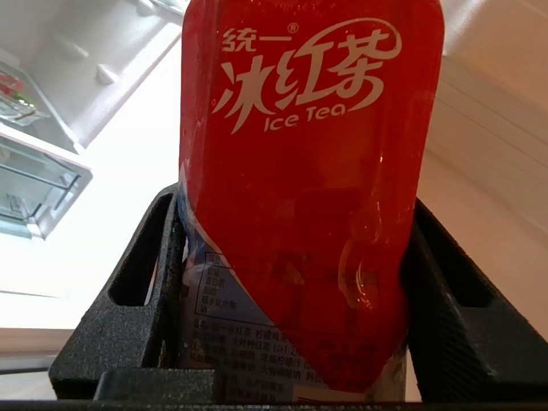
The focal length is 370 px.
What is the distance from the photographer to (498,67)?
140 millimetres

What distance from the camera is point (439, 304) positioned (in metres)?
0.074

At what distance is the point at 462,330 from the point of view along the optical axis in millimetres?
68

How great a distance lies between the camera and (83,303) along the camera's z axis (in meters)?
0.341

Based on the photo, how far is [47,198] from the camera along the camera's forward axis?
39.3 cm

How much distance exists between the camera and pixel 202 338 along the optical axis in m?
0.077

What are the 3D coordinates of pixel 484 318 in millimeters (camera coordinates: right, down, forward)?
(38, 21, 69)

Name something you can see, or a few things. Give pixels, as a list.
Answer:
- red-labelled ice tea bottle (309, 170)

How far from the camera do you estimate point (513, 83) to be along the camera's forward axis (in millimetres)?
142

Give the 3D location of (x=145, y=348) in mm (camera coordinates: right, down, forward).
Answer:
(-23, 25, 65)

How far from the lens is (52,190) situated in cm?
38.9

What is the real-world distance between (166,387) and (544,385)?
0.059 m
